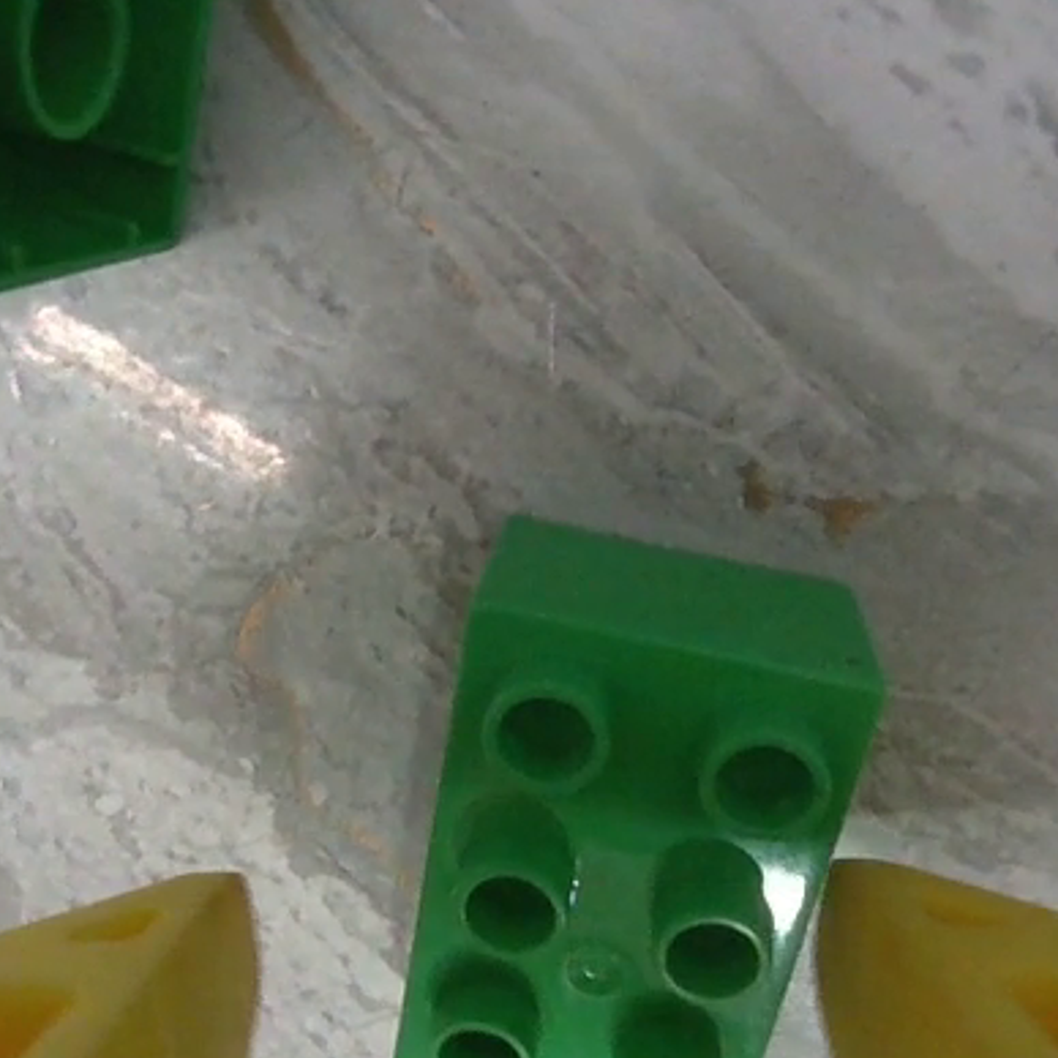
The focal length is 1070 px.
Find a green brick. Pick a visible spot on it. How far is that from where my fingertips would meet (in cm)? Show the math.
Where the fingertips would meet: at (539, 919), depth ≈ 9.3 cm
Green brick: at (666, 713), depth ≈ 8.0 cm
Forward = object depth − fingertip depth = 8.0 − 9.3 = -1.3 cm
Right of the fingertips ≈ 0.9 cm
Down from the fingertips ≈ -2.1 cm
Straight-line distance = √(forward² + right² + down²) = √((-1.3)² + 0.9² + (-2.1)²) = 2.6 cm
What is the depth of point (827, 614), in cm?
8.7
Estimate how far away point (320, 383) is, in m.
0.095
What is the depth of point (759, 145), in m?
0.083
